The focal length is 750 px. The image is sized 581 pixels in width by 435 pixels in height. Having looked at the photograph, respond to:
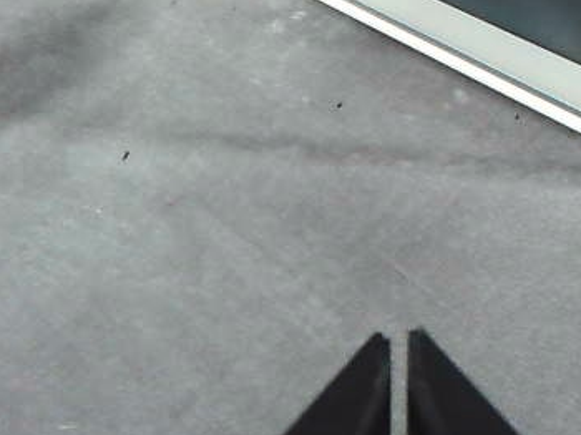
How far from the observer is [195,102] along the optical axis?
0.454 meters

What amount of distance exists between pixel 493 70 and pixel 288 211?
0.427 ft

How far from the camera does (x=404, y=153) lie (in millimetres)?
396

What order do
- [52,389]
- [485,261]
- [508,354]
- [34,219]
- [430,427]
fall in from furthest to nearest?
[34,219] > [52,389] > [485,261] > [508,354] > [430,427]

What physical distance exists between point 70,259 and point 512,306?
0.232 metres

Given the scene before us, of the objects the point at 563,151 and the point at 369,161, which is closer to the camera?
the point at 563,151

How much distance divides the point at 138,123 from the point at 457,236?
20.5 centimetres

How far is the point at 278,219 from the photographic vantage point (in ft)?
1.299

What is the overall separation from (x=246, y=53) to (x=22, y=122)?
14.2 centimetres

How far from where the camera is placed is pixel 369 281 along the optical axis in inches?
14.32

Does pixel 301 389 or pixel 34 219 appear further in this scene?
pixel 34 219

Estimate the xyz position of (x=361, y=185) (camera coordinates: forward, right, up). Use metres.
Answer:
(0.393, 0.037, 0.017)

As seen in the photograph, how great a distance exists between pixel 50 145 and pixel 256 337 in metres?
0.188

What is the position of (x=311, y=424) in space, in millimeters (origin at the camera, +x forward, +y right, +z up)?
(93, 3, -25)

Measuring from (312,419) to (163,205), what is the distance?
33.6 cm

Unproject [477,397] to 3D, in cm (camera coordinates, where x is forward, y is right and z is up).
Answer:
(9.7, 2.4, -2.4)

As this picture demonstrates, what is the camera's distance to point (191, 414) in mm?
356

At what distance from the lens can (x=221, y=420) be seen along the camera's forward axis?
1.151 ft

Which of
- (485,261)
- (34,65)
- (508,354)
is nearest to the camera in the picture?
(508,354)

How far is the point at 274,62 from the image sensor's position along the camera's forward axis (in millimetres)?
454

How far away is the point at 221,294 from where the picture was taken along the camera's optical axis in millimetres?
383

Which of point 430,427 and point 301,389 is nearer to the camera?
point 430,427

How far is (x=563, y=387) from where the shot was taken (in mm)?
314
